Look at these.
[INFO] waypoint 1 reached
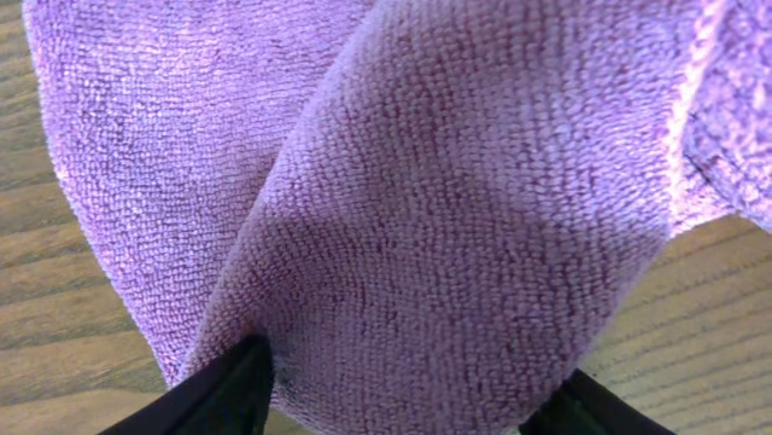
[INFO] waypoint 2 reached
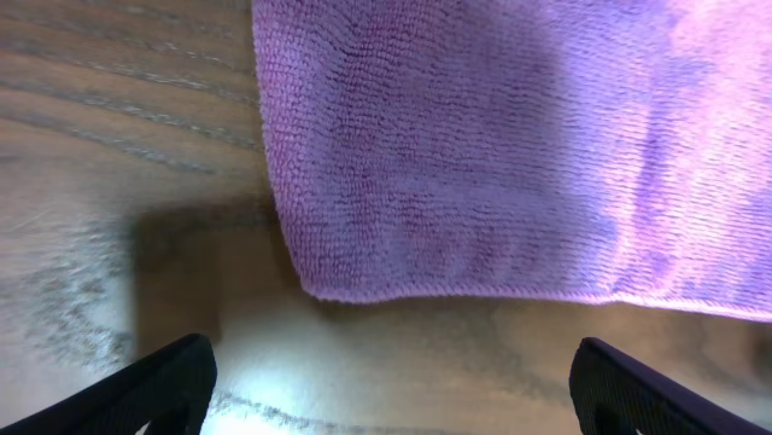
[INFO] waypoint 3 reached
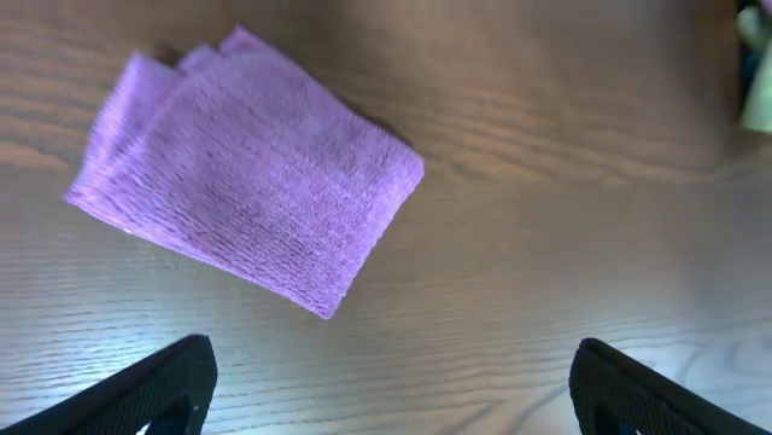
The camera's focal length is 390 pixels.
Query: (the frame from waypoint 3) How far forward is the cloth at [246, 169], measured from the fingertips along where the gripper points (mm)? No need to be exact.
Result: About 124 millimetres.
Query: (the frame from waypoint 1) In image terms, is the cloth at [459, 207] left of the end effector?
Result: No.
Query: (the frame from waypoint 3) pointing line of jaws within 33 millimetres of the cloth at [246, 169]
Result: No.
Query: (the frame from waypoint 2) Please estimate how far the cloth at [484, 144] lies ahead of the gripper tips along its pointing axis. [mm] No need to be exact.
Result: About 41 millimetres.
